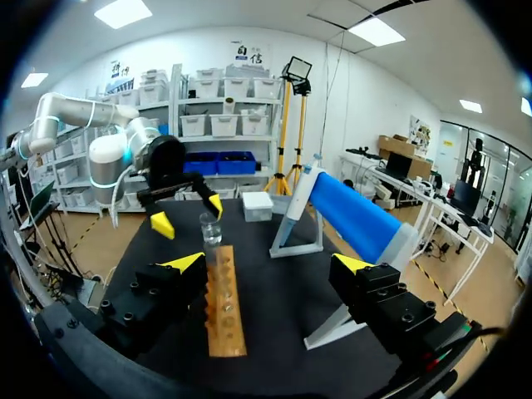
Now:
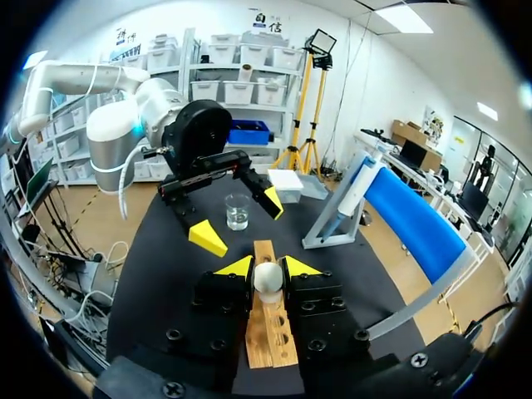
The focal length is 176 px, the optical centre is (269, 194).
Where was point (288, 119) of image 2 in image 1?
[274, 147]
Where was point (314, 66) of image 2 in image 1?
[295, 93]
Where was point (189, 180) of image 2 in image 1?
[157, 191]
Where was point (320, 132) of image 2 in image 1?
[306, 157]
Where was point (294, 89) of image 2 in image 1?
[277, 117]
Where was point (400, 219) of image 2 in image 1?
[335, 214]
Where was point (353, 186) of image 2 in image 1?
[296, 192]
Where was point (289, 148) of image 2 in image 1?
[276, 175]
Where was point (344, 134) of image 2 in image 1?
[331, 156]
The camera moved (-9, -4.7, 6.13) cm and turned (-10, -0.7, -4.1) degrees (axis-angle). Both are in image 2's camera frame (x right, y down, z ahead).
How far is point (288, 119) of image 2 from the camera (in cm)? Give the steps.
Same point in image 1: (274, 147)
Lens distortion: too large to triangulate
Depth by eye ≈ 212.1 cm
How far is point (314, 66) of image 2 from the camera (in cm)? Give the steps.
Same point in image 1: (295, 93)
Lens distortion: too large to triangulate
Depth by eye ≈ 162.5 cm
